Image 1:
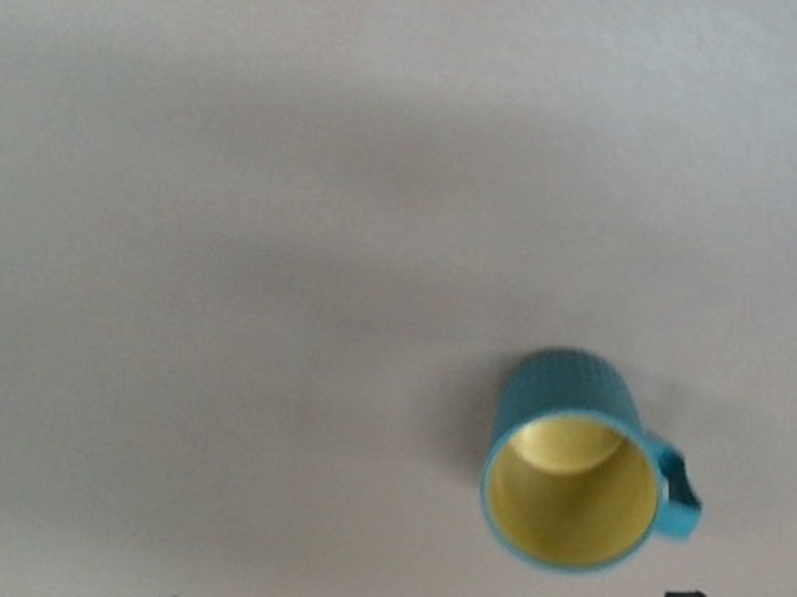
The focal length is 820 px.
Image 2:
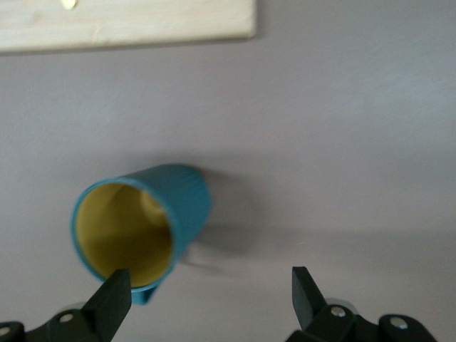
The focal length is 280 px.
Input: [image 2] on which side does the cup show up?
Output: left
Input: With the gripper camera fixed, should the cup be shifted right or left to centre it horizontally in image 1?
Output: left
